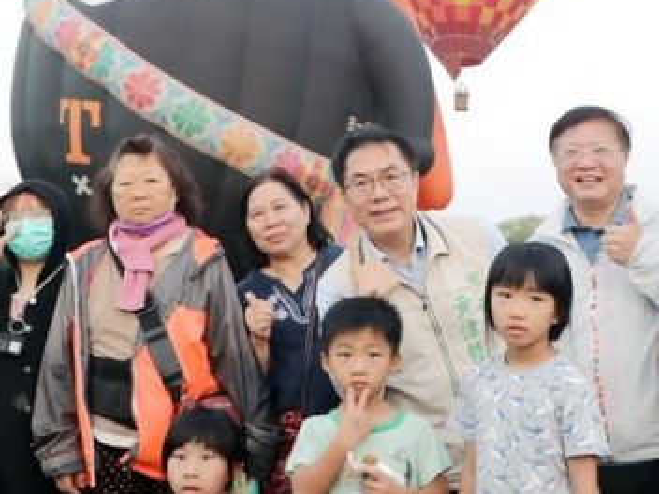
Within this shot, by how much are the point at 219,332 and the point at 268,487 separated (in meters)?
0.38

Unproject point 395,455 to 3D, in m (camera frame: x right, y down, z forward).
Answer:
(0.14, 0.44, 2.95)

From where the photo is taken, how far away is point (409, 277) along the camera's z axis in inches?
125

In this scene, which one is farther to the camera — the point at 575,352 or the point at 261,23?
the point at 261,23

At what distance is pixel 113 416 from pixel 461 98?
537 inches

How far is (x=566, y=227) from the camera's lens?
328cm

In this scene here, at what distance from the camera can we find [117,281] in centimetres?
343

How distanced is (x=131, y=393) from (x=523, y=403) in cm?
102

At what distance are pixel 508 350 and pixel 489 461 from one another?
237mm

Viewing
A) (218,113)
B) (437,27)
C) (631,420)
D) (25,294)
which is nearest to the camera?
(631,420)

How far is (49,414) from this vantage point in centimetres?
341

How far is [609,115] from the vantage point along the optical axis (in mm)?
3197

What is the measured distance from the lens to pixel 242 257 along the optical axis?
6.01 meters

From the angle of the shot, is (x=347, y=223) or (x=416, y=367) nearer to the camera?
(x=416, y=367)

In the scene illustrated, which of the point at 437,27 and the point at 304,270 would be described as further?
the point at 437,27

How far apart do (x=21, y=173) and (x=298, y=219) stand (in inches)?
132

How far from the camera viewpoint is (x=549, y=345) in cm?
289

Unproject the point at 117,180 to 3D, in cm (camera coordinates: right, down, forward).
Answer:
(-52, -17, 342)

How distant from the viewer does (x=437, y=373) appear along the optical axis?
312 cm

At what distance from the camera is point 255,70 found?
19.6ft

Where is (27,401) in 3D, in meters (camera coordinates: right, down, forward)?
(-0.76, 0.39, 3.57)

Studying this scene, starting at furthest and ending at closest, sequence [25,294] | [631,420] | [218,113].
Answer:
[218,113], [25,294], [631,420]

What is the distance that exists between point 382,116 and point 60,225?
8.87 ft
